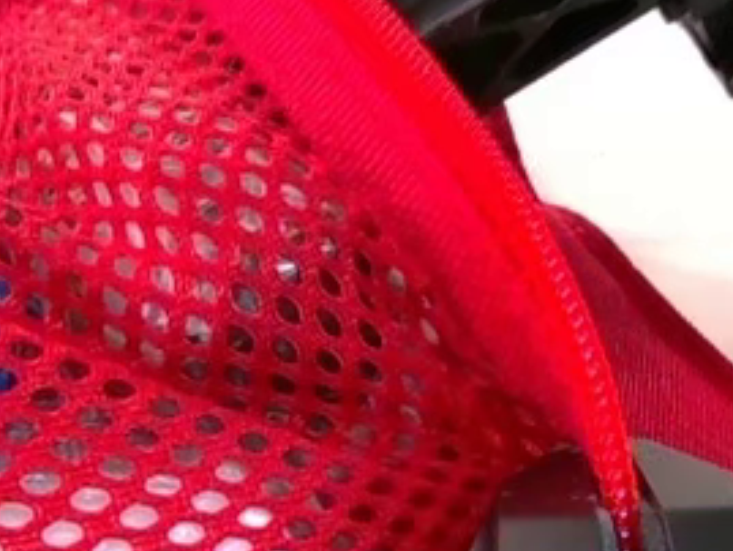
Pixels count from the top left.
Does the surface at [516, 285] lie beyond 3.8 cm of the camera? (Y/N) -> Y
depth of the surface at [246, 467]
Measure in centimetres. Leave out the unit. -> 10.0
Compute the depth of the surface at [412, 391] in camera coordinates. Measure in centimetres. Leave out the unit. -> 10.0
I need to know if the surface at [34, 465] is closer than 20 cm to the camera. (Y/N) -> Y
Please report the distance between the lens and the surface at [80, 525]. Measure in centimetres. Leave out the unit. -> 9.6
